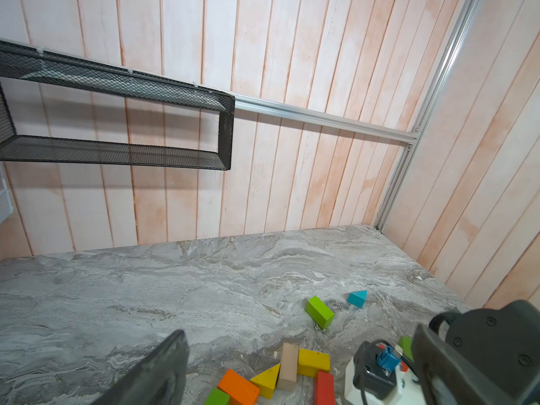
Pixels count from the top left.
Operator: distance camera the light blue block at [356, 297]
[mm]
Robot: 554 millimetres.
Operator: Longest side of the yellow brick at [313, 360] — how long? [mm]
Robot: 57 millimetres.
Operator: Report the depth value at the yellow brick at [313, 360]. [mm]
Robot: 396 millimetres.
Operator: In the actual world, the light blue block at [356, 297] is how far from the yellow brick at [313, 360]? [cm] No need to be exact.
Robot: 20 centimetres.
